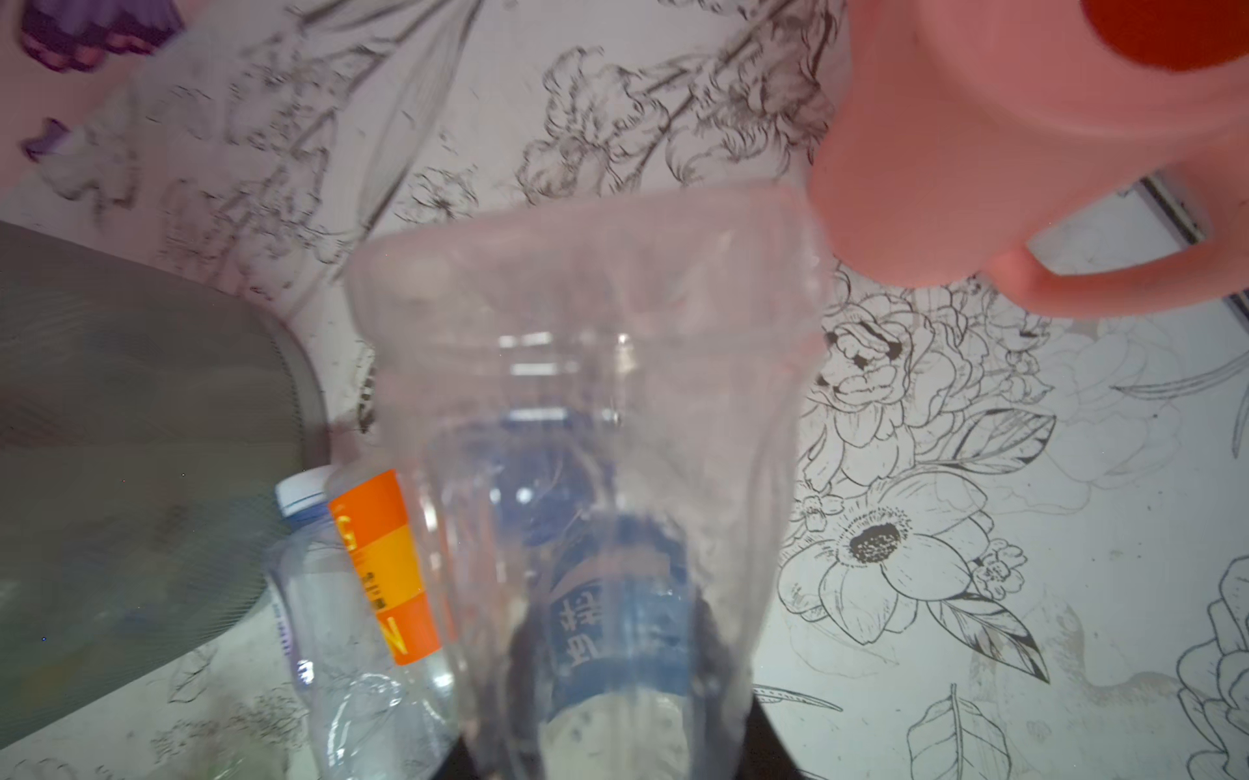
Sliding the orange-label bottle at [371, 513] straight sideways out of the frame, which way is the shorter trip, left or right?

Left.

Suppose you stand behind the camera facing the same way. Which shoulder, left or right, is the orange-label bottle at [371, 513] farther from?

Right.

